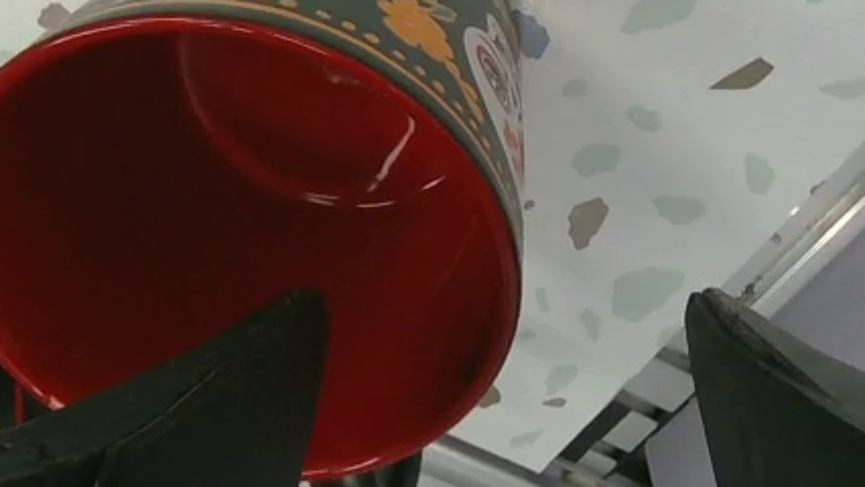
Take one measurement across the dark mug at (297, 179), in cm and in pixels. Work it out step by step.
Real span ≈ 8.5 cm
Endpoints: (13, 61), (519, 272)
Apparent span = sqrt((519 - 13)^2 + (272 - 61)^2) = 548 px
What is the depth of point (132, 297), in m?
0.181
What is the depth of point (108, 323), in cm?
17.1
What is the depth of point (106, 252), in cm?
17.8
